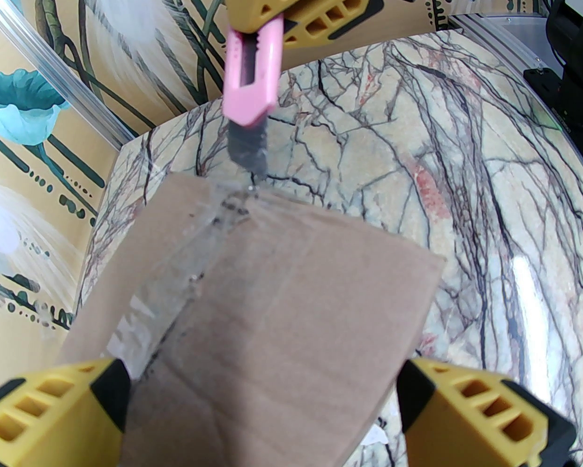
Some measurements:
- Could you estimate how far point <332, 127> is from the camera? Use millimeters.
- ~361 millimeters
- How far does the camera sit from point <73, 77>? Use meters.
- ~0.440 meters
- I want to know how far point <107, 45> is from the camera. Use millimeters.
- ~413 millimeters
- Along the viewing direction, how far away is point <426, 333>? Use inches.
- ~8.6 inches
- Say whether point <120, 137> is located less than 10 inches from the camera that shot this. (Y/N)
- N
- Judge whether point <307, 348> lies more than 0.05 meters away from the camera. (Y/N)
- Y
